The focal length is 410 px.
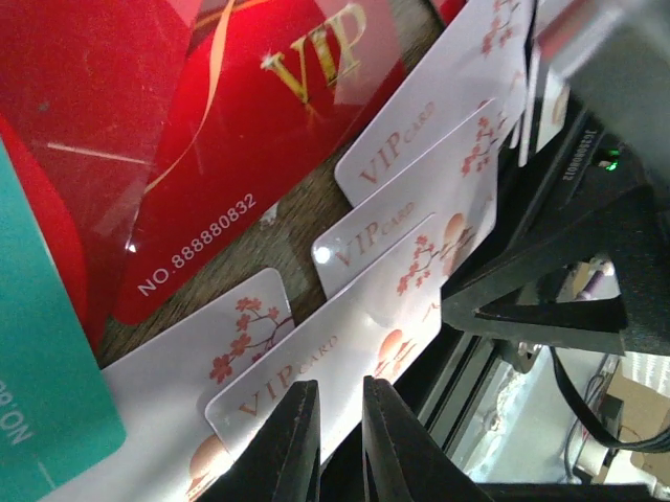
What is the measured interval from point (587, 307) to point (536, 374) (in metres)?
0.139

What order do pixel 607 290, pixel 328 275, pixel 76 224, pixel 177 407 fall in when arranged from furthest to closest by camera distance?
pixel 607 290
pixel 328 275
pixel 177 407
pixel 76 224

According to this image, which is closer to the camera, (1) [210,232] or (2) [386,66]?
(1) [210,232]

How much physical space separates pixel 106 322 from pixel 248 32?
5.5 cm

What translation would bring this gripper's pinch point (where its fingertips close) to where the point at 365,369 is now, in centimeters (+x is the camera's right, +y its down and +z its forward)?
(0.8, 0.0, 3.0)

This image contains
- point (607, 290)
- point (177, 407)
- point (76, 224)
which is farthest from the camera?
point (607, 290)

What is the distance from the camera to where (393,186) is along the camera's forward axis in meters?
0.109

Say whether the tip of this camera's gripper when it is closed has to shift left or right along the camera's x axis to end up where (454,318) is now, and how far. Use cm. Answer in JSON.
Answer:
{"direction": "right", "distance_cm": 4.3}

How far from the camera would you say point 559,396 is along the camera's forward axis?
1.126ft

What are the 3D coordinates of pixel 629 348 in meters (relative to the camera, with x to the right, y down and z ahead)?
(0.096, 0.031, 0.135)

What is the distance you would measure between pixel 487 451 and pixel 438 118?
0.196 meters

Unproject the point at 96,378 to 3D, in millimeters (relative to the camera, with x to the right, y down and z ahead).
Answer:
(-40, 20, 67)

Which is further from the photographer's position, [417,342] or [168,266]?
[417,342]

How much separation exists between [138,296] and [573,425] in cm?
50.1

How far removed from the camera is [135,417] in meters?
0.075

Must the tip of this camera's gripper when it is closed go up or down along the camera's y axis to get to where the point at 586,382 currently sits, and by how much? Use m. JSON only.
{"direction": "down", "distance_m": 0.101}

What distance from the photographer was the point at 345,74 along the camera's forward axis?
89 mm

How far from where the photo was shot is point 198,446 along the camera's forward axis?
87mm

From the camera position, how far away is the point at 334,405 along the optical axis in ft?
0.392

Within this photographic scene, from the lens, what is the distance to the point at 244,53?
0.072m

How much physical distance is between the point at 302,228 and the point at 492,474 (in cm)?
24.1

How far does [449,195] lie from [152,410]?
0.101 metres

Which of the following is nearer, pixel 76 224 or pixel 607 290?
pixel 76 224

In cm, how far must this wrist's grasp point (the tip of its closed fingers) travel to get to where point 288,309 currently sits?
2.5

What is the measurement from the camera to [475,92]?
124 millimetres

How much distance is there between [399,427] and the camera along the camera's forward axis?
0.222 ft

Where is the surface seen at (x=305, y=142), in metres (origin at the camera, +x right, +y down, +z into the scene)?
(-0.007, -0.024, 0.087)
